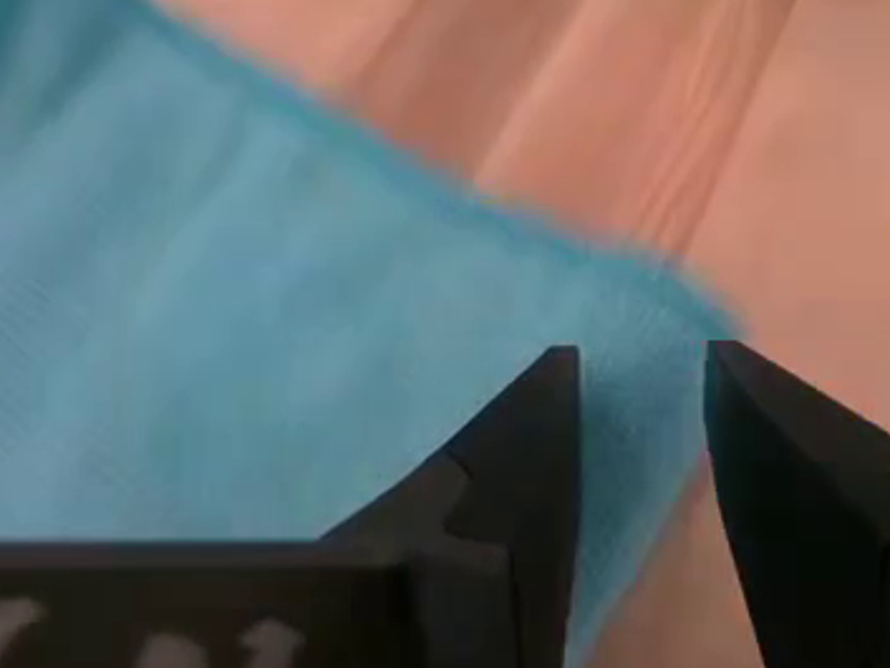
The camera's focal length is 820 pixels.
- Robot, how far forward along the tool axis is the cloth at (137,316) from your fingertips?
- About 1.4 inches, forward only.
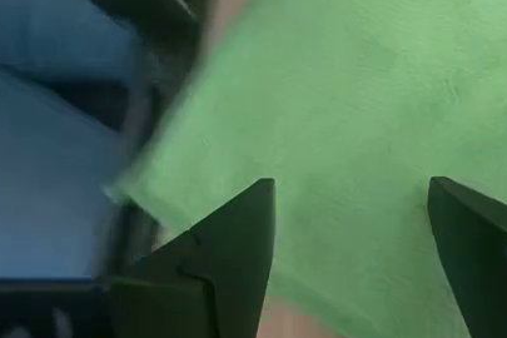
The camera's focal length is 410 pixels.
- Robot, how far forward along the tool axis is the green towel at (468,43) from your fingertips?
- About 1.2 inches, forward only.
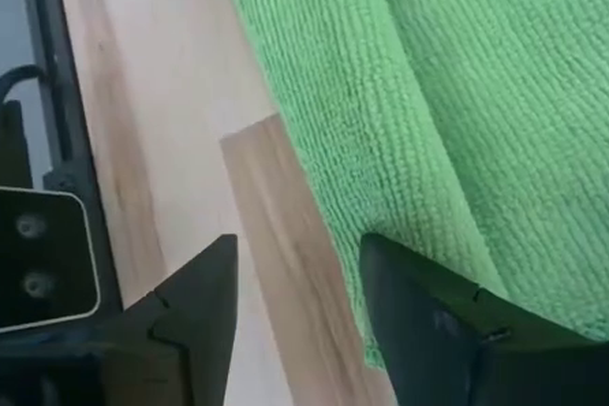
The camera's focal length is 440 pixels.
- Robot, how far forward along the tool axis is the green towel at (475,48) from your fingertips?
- About 0.8 inches, forward only.
